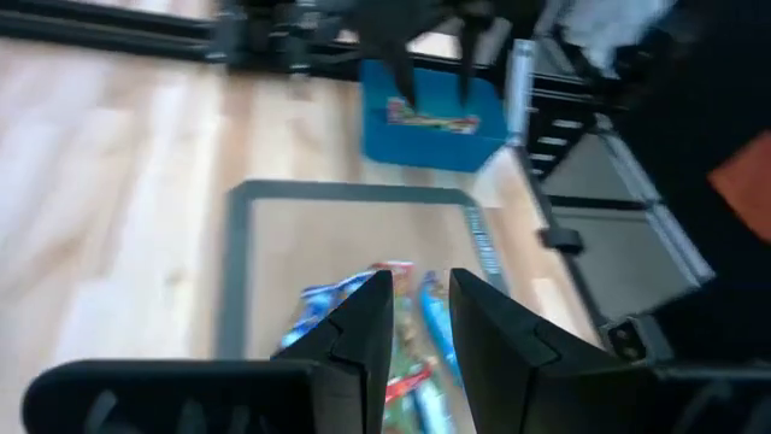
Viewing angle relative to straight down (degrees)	40
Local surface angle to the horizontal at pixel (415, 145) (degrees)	90
